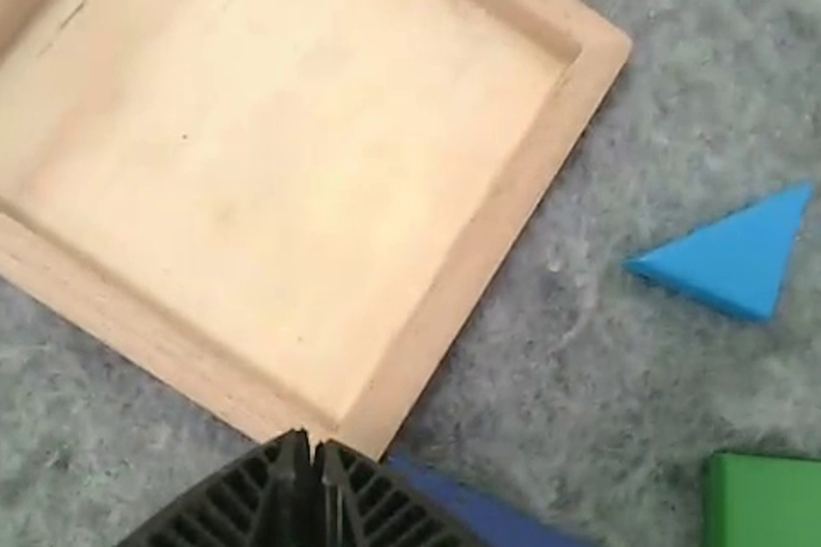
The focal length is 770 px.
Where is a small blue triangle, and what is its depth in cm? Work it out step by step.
Pixel: (728, 266)
Edge pixels: (717, 222), (760, 319)
Apparent size = sqrt((760 - 717)^2 + (319 - 222)^2) = 106 px
Real size ≈ 2.3 cm
Depth = focal length * real size / apparent size = 770 * 2.3 / 106 = 16.7 cm
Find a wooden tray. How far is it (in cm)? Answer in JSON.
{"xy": [263, 152], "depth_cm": 16.5}
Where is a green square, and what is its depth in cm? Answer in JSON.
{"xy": [789, 523], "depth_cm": 16.3}
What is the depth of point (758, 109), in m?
0.184
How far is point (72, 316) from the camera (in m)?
0.151
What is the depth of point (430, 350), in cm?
16.1
